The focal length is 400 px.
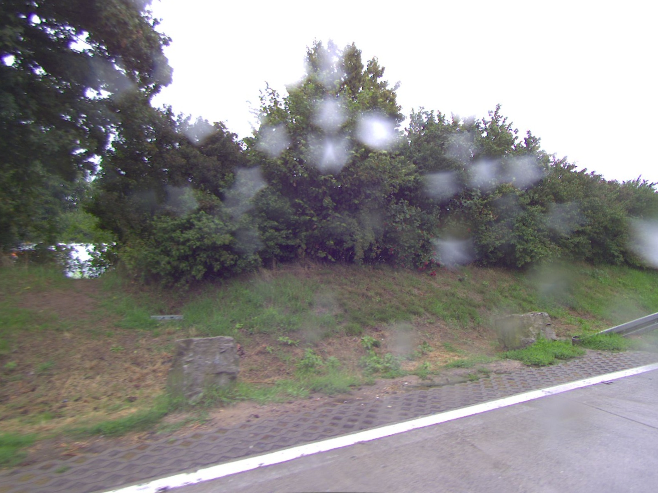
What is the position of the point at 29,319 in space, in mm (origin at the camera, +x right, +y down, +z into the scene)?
(-4256, 999, 5834)

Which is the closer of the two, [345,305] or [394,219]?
[345,305]

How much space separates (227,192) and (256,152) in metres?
1.06

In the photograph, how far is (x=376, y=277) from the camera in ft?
31.0

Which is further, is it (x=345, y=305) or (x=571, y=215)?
(x=571, y=215)

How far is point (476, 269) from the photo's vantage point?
11.6m

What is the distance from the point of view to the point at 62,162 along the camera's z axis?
8765 mm

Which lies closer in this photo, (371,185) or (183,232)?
(183,232)

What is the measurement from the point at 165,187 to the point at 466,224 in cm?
797

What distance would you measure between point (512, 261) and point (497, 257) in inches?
18.2

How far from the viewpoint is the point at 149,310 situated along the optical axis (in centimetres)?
729

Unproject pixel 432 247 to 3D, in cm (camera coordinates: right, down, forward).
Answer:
(274, 2, 1069)

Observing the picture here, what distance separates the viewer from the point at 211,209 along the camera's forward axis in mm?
8226

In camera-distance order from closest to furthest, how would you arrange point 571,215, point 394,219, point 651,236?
point 394,219, point 571,215, point 651,236

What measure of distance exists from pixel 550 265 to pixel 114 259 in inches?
481

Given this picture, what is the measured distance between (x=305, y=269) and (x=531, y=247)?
682cm

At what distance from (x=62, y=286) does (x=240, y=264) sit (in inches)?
118

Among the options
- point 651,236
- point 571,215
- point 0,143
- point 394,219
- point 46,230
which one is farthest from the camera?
point 651,236

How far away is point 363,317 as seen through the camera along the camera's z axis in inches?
310

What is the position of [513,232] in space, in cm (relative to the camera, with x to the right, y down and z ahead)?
(532, -38, 1160)

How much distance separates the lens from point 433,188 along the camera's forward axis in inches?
412

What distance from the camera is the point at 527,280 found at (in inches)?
450

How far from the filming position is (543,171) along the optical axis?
1274 cm
